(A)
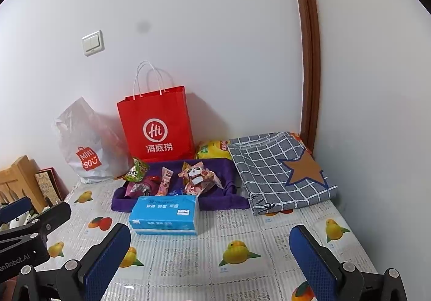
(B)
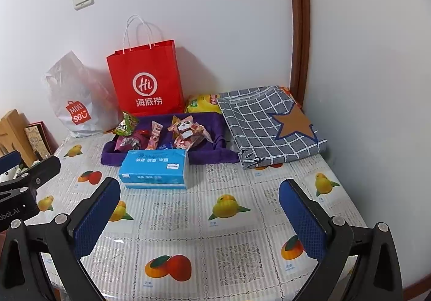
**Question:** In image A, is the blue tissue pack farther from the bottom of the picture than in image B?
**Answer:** no

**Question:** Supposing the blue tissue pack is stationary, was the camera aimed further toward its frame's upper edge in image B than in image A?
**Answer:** no

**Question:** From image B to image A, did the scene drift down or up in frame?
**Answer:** down

